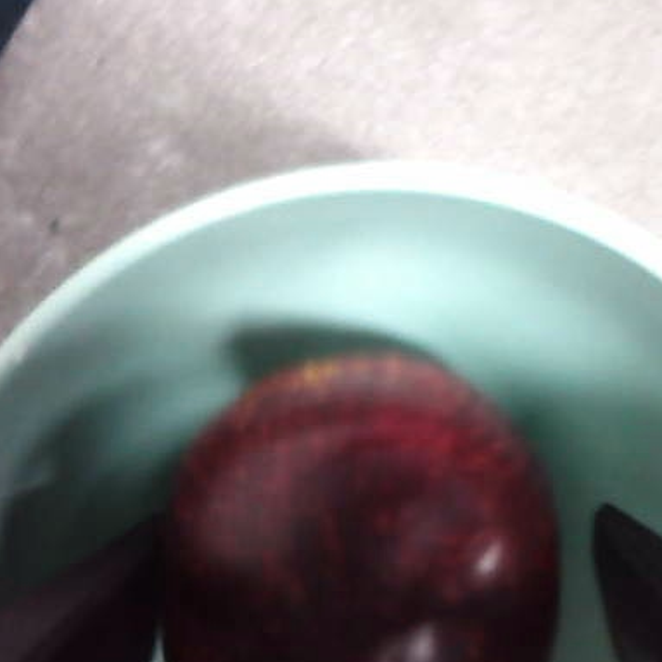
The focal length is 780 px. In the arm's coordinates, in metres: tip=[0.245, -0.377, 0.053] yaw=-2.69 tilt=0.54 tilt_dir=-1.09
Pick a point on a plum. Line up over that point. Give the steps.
Plum: pixel (360, 555)
Spot straight below the gripper: (392, 531)
Offset right in the picture ≈ -0.003 m
Offset up in the picture ≈ -0.001 m
Picture right, in the arm's axes = (cos(yaw), sin(yaw)) = (cos(-2.69), sin(-2.69)) = (-0.900, -0.436)
Picture up, in the arm's axes = (-sin(yaw), cos(yaw)) = (0.436, -0.900)
Move = offset right × picture right + offset up × picture up = -0.003 × (-0.900, -0.436) + (-0.001) × (0.436, -0.900) = (0.002, 0.002) m
Goal = tip + move = (0.245, -0.377) + (0.002, 0.002) = (0.247, -0.375) m
Distance to move = √(0.002² + 0.002²) = 0.003 m
Lined up before the move (within 0.02 m)? 0.003 < 0.02, so yes
